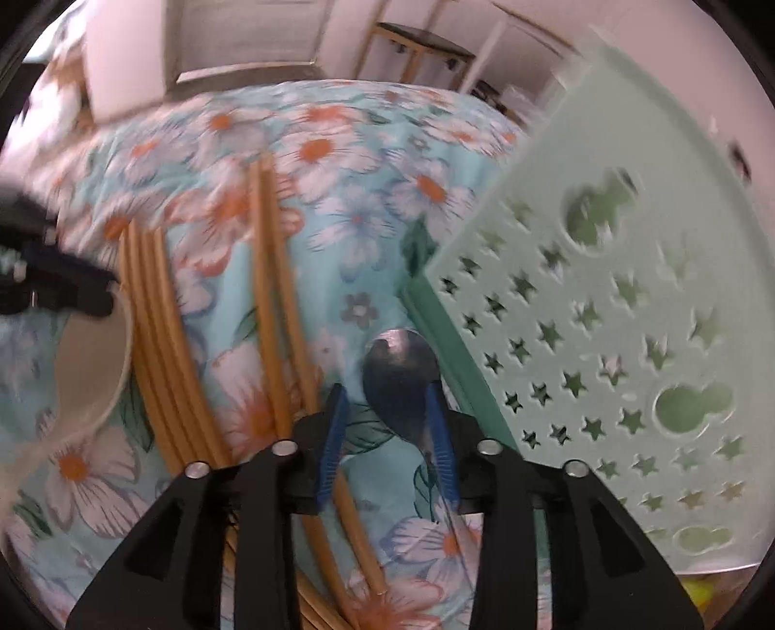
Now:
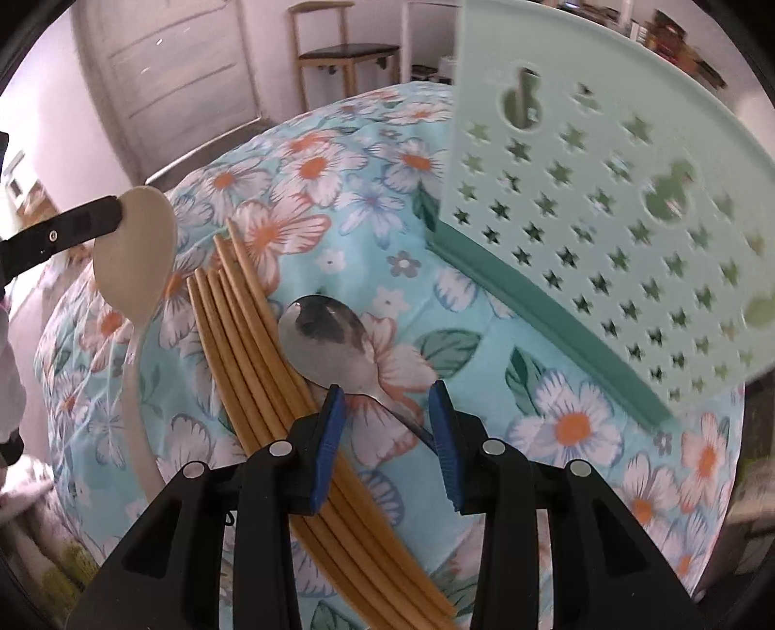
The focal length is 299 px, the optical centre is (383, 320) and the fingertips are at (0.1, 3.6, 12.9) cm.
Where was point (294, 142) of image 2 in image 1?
[315, 108]
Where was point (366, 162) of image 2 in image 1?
[376, 168]
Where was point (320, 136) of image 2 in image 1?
[345, 115]
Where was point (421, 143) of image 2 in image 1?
[446, 169]
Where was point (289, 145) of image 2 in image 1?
[308, 109]
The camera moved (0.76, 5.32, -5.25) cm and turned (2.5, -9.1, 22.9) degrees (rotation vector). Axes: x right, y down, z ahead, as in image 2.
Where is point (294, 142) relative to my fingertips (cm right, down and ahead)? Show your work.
Match in image 1: (315, 108)
Lens distortion: too large to triangulate
Depth by eye ≈ 22.9 cm
Right of the camera ≈ -8.1 cm
Down from the camera ≈ -16.2 cm
Offset = (right, down, depth) - fingertips = (-8.1, -16.2, 22.9) - (0.1, 3.6, 12.9) = (-8.2, -19.8, 10.0) cm
If I closed now, would that point be between the fingertips? no
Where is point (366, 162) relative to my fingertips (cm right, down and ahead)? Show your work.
Match in image 1: (376, 168)
Lens distortion: too large to triangulate
Depth by eye ≈ 20.4 cm
Right of the camera ≈ -1.2 cm
Down from the camera ≈ -12.0 cm
Offset = (right, down, depth) - fingertips = (-1.2, -12.0, 20.4) - (0.1, 3.6, 12.9) = (-1.3, -15.6, 7.5) cm
If I closed now, would that point be between the fingertips? no
